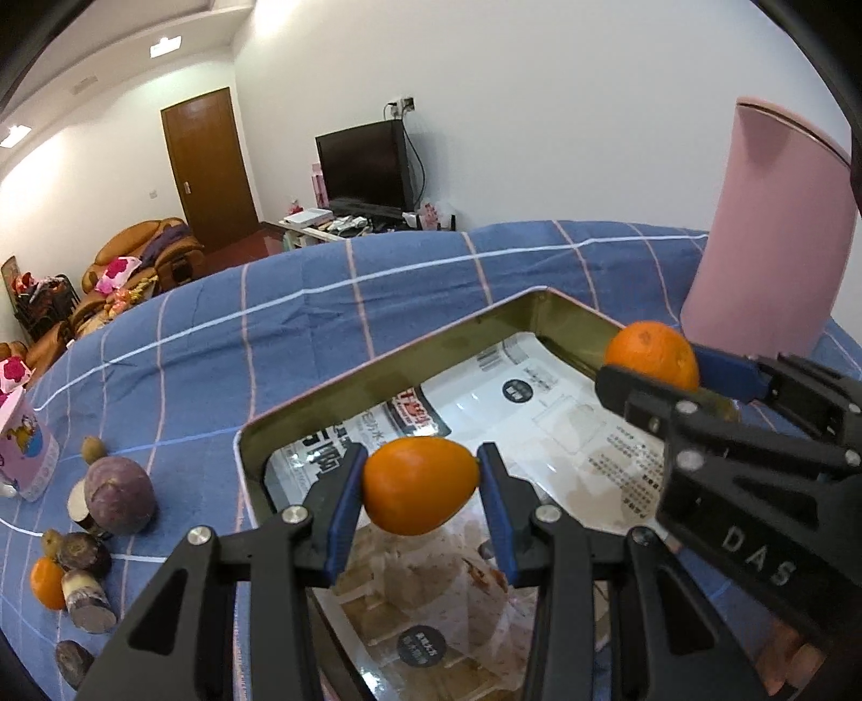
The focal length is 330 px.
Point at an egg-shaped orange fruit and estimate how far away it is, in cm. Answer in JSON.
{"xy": [417, 480], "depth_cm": 9.3}
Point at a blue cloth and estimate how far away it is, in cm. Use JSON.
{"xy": [168, 380], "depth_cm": 21.0}
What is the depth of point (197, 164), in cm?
264.1
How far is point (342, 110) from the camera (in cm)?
148.9
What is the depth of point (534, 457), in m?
0.158
